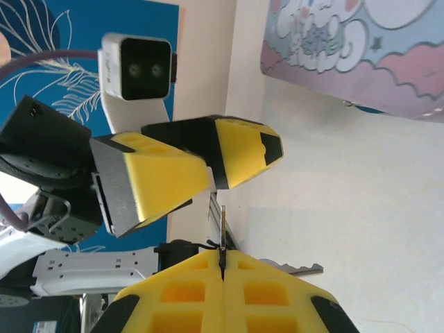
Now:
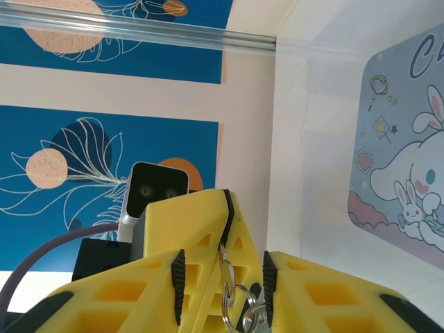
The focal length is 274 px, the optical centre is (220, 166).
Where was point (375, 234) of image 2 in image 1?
[272, 75]
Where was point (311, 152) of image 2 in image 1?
[263, 33]
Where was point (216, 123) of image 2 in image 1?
[177, 7]
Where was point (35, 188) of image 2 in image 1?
out of view
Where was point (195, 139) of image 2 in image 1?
[154, 24]
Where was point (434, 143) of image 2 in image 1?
out of view
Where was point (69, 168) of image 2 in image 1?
[12, 50]
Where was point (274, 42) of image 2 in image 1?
out of view
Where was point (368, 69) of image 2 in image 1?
out of view
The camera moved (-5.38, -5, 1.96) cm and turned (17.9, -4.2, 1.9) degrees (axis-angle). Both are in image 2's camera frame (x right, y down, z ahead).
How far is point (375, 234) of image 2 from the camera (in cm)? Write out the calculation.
Same point in image 1: (272, 75)
Lens distortion: small
Corrected for the turn = (272, 75) rotated by (-17.9, 4.2, -1.9) degrees = (288, 161)
Shift in x = 288 - 375 = -87 px
Pixels from centre = 288 - 220 = 68 px
Depth = (focal length · move right - pixels from centre · move ahead) / shift = (274 · (-5.38) - 68 · 1.96) / (-87) = (-1474.12 - 133.28) / (-87) = -1607.4 / (-87) = 18.5 cm
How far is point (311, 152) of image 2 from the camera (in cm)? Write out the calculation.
Same point in image 1: (263, 33)
Lens distortion: small
Corrected for the turn = (263, 33) rotated by (-17.9, 4.2, -1.9) degrees = (276, 125)
Shift in x = 276 - 311 = -35 px
Pixels from centre = 276 - 220 = 56 px
Depth = (focal length · move right - pixels from centre · move ahead) / shift = (274 · (-5.38) - 56 · 1.96) / (-35) = (-1474.12 - 109.76) / (-35) = -1583.88 / (-35) = 45.3 cm
